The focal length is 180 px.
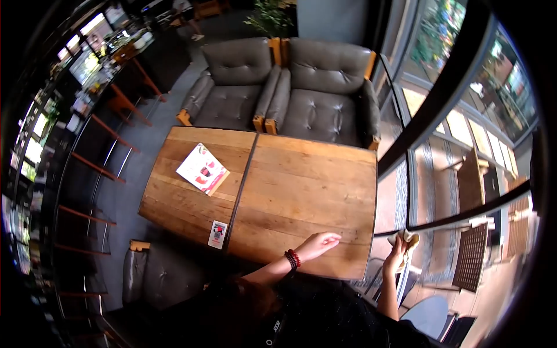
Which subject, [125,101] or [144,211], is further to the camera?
[125,101]

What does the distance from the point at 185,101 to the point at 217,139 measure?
597 millimetres

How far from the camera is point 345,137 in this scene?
1.111 metres

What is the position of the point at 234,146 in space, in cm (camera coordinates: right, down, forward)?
(-18.5, -12.8, 89.3)

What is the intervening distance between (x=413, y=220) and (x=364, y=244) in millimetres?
239

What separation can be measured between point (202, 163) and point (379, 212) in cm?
154.9

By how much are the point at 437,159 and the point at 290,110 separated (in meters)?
1.987

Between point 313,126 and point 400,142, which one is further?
point 313,126

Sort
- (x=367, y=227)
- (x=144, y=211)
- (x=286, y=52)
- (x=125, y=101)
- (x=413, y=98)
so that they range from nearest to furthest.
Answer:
(x=367, y=227) → (x=144, y=211) → (x=286, y=52) → (x=413, y=98) → (x=125, y=101)

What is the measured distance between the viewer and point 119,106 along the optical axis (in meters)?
1.613

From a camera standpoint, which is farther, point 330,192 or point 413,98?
point 413,98

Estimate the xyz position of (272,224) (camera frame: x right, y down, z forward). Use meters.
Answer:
(0.003, 0.219, 0.720)

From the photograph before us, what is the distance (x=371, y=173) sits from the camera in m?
0.759

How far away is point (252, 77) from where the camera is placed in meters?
1.232

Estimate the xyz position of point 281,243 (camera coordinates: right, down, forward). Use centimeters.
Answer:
(4.0, 29.0, 68.4)

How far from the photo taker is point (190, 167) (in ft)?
2.180

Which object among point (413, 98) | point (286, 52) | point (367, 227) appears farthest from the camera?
point (413, 98)

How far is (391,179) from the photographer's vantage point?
1.506m

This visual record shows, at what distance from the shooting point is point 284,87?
1.166 metres

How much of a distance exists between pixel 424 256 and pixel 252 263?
1866 mm

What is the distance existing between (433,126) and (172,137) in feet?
4.324

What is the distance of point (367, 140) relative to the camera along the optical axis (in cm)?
95.8

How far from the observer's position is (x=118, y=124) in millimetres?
1966
